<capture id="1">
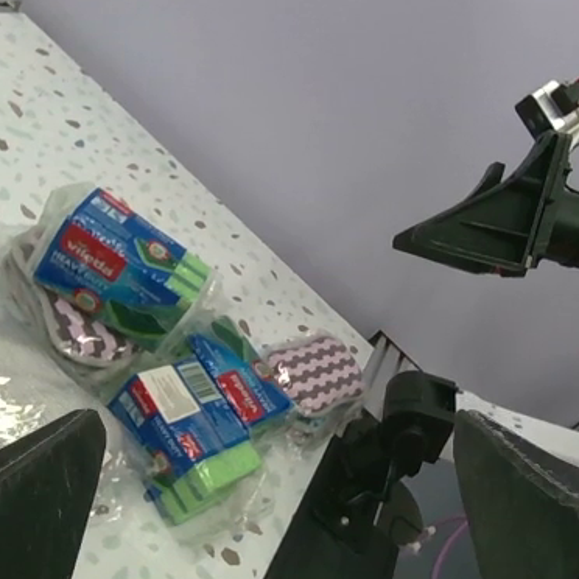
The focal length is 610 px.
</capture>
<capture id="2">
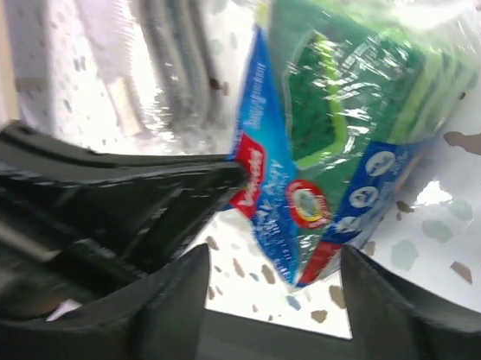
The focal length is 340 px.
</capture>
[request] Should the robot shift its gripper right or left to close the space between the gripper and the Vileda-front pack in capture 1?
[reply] Left
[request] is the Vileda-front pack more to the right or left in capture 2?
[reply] Right
